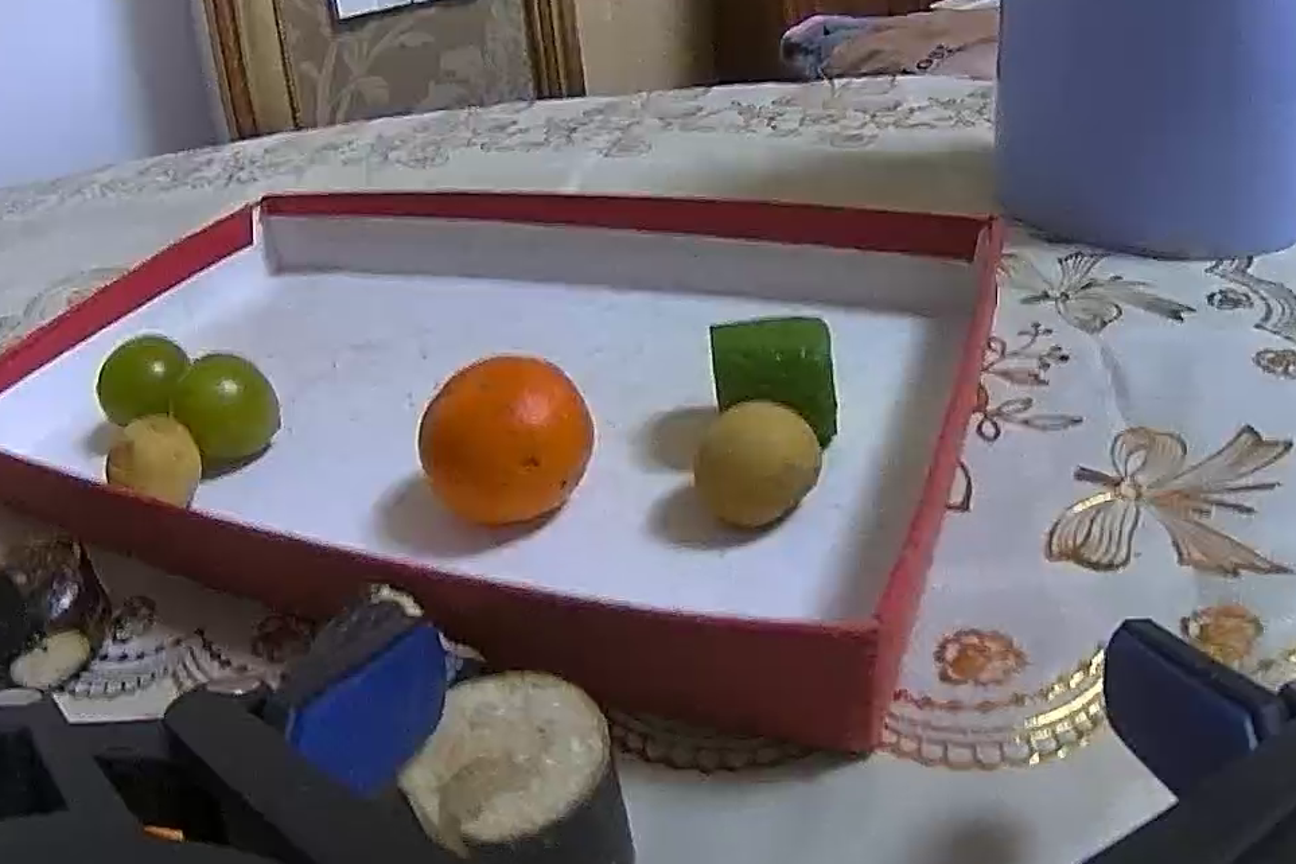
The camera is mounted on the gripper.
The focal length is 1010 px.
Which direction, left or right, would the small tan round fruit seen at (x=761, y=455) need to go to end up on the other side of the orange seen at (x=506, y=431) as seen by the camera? left
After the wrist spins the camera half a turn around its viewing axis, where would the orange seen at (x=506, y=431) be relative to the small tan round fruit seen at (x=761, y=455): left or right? right
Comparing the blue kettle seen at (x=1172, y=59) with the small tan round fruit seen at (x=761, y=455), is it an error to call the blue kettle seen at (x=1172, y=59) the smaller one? yes
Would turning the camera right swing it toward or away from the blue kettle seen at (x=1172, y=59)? toward
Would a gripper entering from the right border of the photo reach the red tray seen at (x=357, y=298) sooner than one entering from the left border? no
